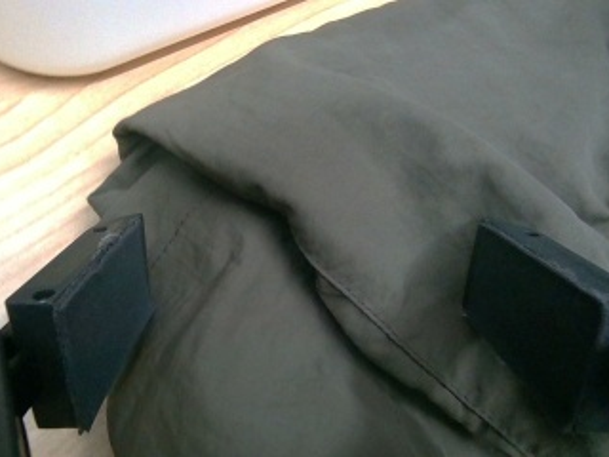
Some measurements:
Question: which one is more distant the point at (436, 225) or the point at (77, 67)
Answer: The point at (77, 67)

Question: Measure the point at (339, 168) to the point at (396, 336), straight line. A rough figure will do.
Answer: 37 mm

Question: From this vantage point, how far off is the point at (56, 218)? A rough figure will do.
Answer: 109 mm

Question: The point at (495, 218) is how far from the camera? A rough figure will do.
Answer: 95 mm

